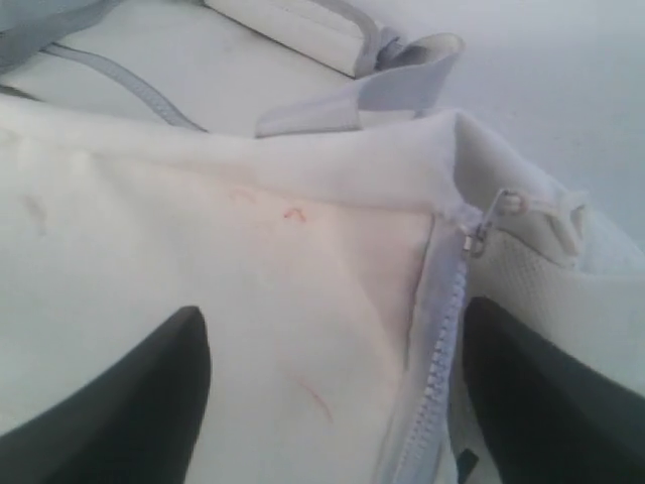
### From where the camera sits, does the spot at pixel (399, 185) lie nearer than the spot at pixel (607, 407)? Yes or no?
no

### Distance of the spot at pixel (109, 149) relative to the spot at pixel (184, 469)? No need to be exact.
It's about 12 cm.

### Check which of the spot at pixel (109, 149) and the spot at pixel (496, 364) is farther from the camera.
I think the spot at pixel (109, 149).

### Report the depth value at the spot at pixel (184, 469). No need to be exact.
The camera is 10 cm from the spot at pixel (184, 469).

